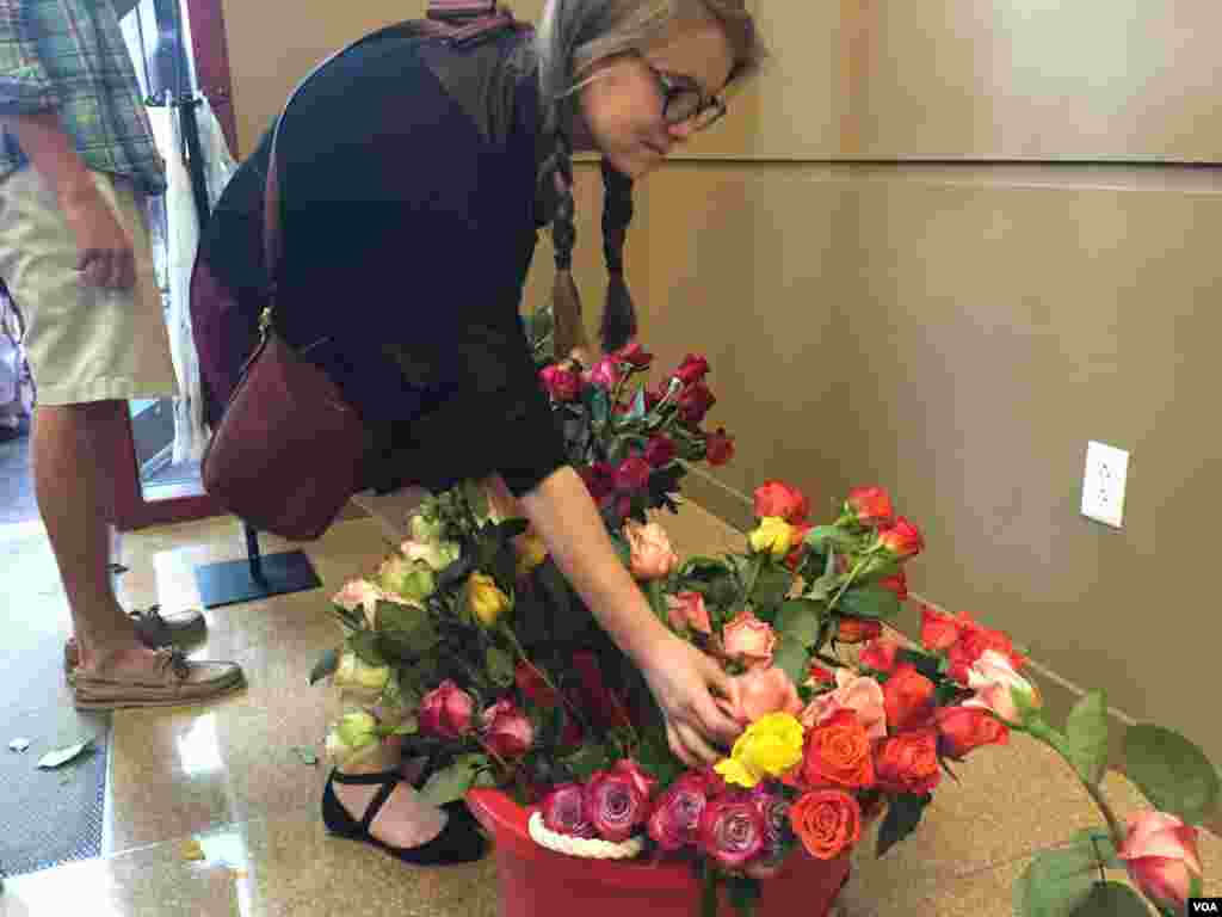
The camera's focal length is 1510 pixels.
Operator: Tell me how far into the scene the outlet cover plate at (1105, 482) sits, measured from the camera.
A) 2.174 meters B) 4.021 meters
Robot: A)
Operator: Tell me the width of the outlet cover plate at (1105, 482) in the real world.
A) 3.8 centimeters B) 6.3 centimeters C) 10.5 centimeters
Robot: B)
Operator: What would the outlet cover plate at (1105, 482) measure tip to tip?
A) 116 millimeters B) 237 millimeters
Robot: A)
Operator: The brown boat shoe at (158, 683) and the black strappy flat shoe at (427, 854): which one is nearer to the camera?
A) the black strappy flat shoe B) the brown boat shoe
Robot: A)
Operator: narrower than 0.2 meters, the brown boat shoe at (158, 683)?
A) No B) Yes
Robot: B)
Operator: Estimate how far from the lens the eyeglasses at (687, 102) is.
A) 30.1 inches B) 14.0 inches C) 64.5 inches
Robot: C)
